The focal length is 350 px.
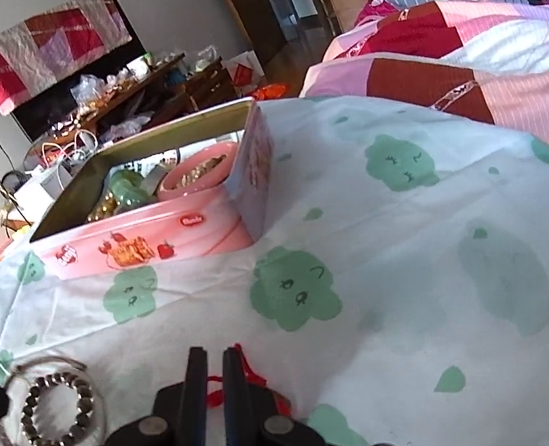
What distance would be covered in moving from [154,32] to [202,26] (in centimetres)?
53.9

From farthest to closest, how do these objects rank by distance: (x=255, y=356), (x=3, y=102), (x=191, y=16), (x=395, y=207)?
(x=191, y=16)
(x=3, y=102)
(x=395, y=207)
(x=255, y=356)

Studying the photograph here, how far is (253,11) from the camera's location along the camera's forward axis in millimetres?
2935

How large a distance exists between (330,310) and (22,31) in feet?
5.491

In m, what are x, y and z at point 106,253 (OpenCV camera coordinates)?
(-0.123, 0.021, 0.235)

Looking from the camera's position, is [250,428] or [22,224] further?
[22,224]

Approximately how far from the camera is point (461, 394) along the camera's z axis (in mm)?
109

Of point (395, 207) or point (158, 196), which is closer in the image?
point (395, 207)

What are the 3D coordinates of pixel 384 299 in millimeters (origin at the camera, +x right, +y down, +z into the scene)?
(53, 34, 155)

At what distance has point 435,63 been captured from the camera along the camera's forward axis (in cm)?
45.1

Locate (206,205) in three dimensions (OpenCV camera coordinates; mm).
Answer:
(-39, -11, 202)

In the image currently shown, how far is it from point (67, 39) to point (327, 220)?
1.689m

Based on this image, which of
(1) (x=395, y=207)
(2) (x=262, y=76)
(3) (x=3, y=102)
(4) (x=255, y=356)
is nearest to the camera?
(4) (x=255, y=356)

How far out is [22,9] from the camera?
1.163 m

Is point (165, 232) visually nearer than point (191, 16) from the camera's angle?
Yes

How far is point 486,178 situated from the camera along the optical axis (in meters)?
0.186

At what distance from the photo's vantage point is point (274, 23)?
3.292 m

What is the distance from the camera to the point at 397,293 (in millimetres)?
154

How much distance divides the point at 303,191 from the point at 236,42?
2970mm

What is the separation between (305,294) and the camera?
0.174 metres

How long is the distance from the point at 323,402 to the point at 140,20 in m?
2.319

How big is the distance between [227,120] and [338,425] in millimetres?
279

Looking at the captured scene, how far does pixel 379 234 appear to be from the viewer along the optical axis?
188 millimetres
